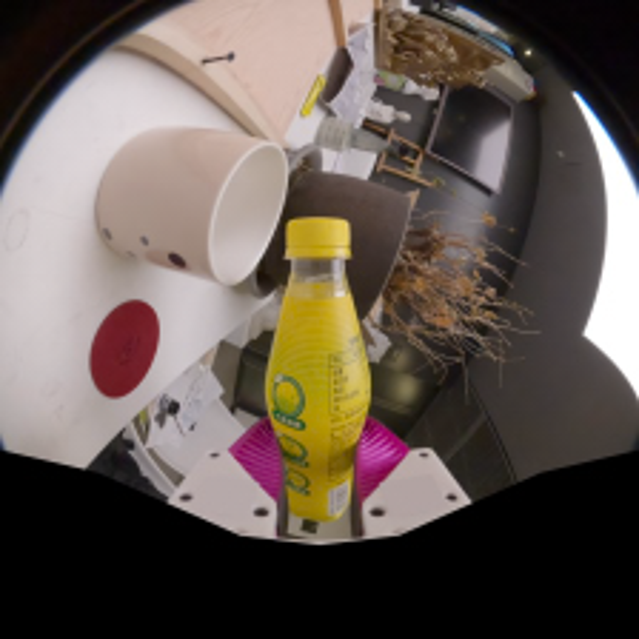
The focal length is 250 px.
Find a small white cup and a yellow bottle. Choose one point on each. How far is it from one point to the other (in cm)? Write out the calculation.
Small white cup: pixel (203, 203), depth ≈ 8.2 cm
Yellow bottle: pixel (318, 375), depth ≈ 9.7 cm
Gap across the image ≈ 8.0 cm
Depth gap = 9.7 − 8.2 = 1.5 cm
Straight-line distance = √(gap across the image² + depth gap²) = √(8.0² + 1.5²) = 8.1 cm
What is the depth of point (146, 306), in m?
0.171
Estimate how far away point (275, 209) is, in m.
0.154
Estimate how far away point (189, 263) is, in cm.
10.1
